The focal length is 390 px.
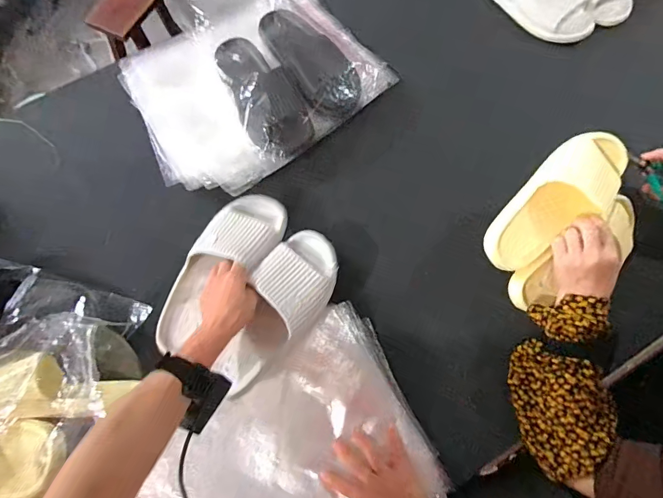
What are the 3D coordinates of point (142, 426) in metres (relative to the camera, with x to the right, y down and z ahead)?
(-0.173, 0.163, 0.360)

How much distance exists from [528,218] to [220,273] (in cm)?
43.9

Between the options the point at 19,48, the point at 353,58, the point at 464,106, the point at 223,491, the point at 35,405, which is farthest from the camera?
the point at 19,48

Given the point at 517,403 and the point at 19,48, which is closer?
the point at 517,403

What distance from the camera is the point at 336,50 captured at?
68.8cm

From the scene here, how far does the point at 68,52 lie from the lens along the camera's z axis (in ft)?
6.575

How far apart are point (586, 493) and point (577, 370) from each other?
0.152 meters

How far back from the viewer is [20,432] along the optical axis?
47.8 centimetres

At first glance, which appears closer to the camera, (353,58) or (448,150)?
(353,58)

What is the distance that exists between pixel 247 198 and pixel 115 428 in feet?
1.173

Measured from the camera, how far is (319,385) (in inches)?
23.18

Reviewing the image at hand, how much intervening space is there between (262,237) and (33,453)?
38.9cm

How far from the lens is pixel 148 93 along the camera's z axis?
752mm

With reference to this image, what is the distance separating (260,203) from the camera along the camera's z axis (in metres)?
0.607

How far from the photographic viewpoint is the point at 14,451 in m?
0.473

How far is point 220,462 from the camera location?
551 mm

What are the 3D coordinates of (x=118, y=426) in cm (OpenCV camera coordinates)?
(-18.6, 15.5, 34.4)

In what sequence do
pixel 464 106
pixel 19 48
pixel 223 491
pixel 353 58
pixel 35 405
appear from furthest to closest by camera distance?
pixel 19 48 > pixel 464 106 > pixel 353 58 > pixel 223 491 > pixel 35 405

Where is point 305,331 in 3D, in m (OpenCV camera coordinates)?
(-0.037, 0.117, 0.561)

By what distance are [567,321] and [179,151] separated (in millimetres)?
665

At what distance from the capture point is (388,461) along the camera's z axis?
1.822ft

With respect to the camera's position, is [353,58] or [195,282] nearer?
[195,282]

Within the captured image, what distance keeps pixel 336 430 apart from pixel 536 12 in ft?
2.830
